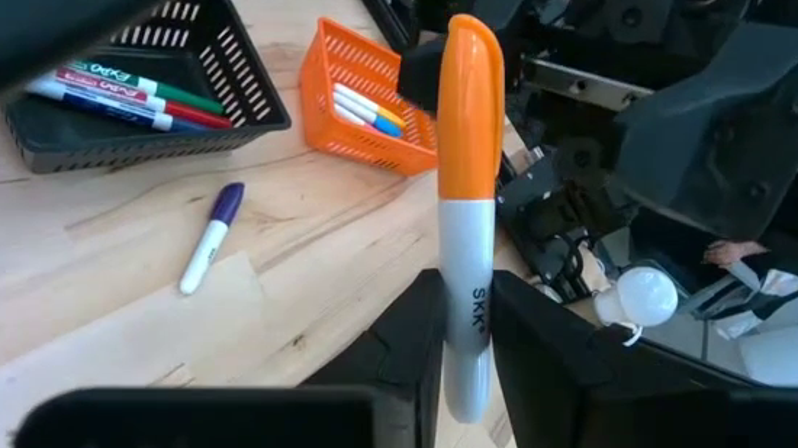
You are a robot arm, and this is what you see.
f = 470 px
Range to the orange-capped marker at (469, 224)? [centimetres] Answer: 9.9 centimetres
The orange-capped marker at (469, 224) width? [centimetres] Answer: 1.2 centimetres
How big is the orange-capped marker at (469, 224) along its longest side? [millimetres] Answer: 88 millimetres
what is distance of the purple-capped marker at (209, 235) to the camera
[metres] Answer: 0.301 metres
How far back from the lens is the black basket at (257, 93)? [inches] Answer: 13.3 inches
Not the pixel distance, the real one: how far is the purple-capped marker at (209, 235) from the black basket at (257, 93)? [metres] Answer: 0.108 metres
